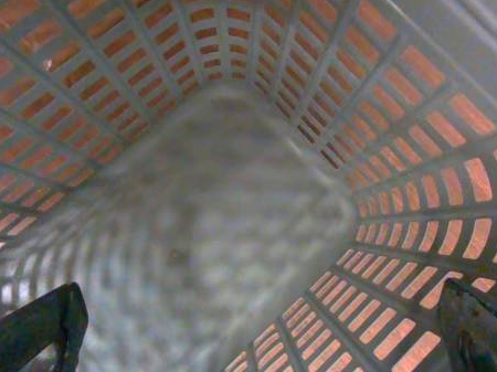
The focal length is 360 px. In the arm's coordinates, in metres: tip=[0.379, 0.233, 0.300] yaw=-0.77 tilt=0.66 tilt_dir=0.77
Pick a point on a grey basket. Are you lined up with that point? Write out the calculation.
Grey basket: at (243, 173)
Going straight down, the gripper lands at: (256, 261)
Offset right in the picture ≈ -0.015 m
Offset up in the picture ≈ 0.093 m
Picture right, in the arm's axes = (cos(yaw), sin(yaw)) = (cos(-0.77), sin(-0.77)) = (0.718, -0.696)
Picture up, in the arm's axes = (-sin(yaw), cos(yaw)) = (0.696, 0.718)
Move = offset right * picture right + offset up * picture up = -0.015 * (0.718, -0.696) + 0.093 * (0.696, 0.718) = (0.054, 0.077) m
Goal = tip + move = (0.379, 0.233) + (0.054, 0.077) = (0.433, 0.310) m
Length of the move = sqrt(0.054^2 + 0.077^2) = 0.094 m
Lined up (within 0.02 m)? 0.094 >= 0.02, so no
